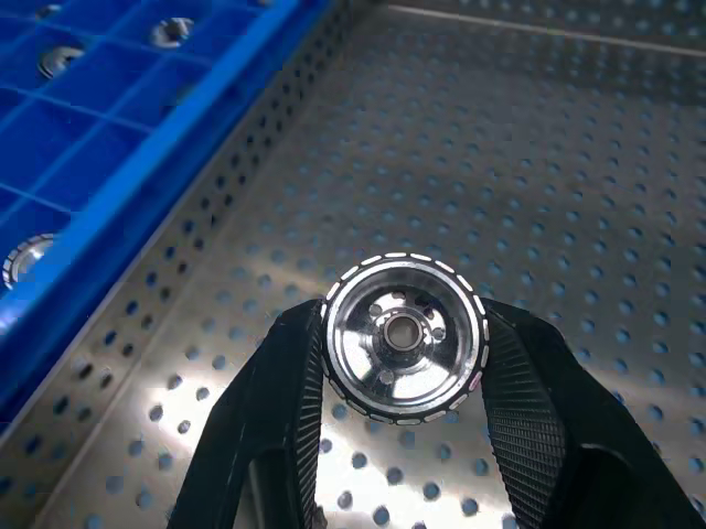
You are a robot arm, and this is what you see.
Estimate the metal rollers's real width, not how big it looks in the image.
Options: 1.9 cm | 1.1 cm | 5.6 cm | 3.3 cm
3.3 cm
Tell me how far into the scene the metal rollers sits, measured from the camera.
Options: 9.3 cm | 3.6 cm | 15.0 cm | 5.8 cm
9.3 cm
